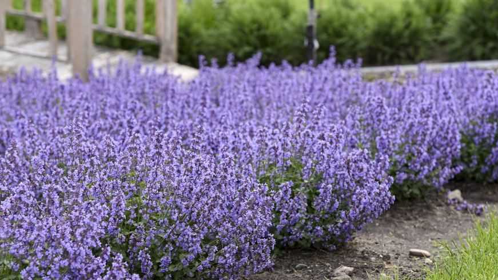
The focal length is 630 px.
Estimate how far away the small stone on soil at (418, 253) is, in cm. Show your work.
Edge pixels: (408, 251), (431, 254)
True span: about 14.4 cm
Span in pixels = sqrt((431 - 408)^2 + (254 - 251)^2) = 23 px
Depth = focal length * true span / span in pixels = 630 * 14.4 / 23 = 394.4 cm
